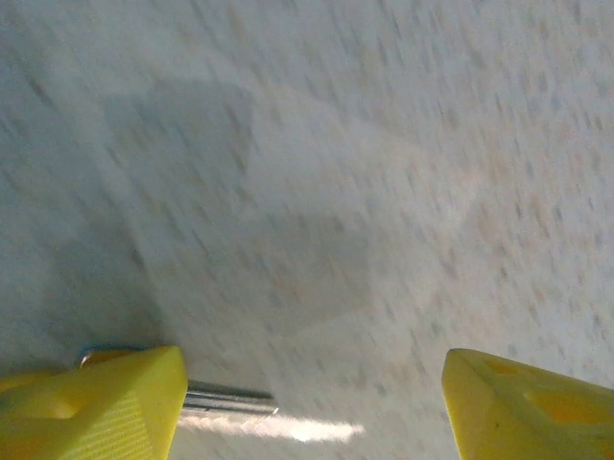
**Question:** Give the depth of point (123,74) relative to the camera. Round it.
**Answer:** I'd say 8 centimetres.

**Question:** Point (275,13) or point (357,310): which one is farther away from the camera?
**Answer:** Probably point (357,310).

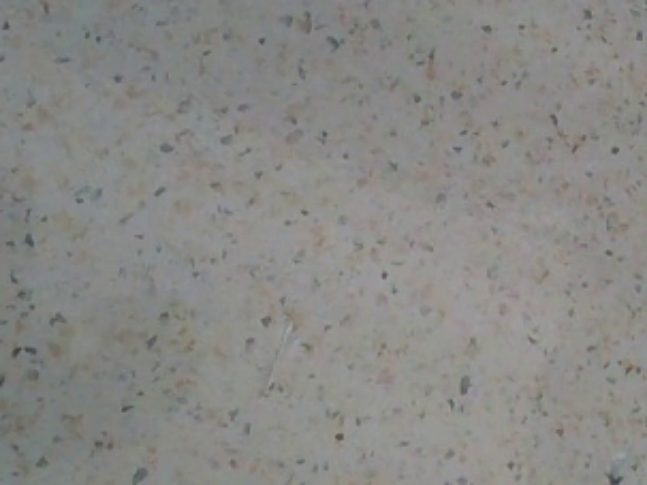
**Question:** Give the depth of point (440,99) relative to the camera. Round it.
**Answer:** I'd say 24 centimetres.

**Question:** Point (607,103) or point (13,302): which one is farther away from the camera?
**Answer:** Probably point (607,103).

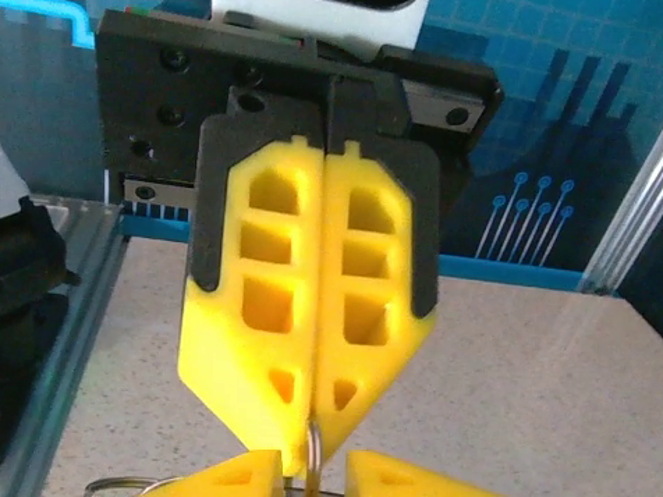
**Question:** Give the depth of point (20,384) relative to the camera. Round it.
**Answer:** I'd say 42 centimetres.

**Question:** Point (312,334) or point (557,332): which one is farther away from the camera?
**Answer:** Probably point (557,332).

